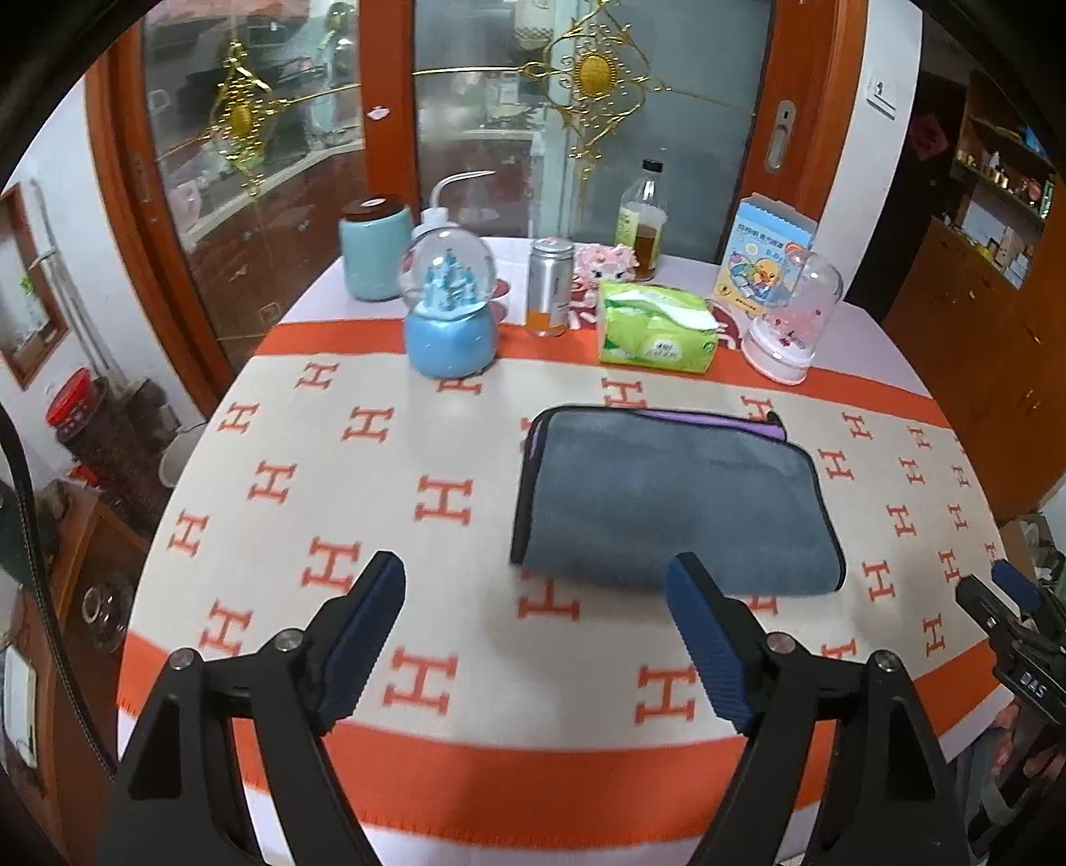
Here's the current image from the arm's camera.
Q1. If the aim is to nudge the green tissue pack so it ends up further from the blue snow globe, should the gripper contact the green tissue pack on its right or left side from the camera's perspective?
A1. left

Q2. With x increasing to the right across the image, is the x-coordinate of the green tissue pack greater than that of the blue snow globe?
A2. yes

